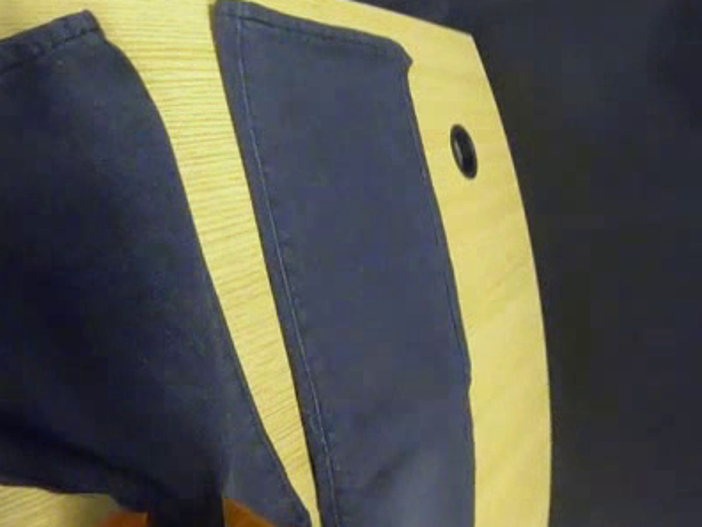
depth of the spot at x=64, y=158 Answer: 20.2 cm
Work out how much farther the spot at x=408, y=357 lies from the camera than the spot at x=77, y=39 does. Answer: 21.5 cm
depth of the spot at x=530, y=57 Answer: 68.4 cm
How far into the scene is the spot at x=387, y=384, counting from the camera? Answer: 41.4 cm
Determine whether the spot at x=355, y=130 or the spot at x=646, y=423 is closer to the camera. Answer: The spot at x=355, y=130
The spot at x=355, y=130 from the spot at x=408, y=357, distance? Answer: 20.1 cm
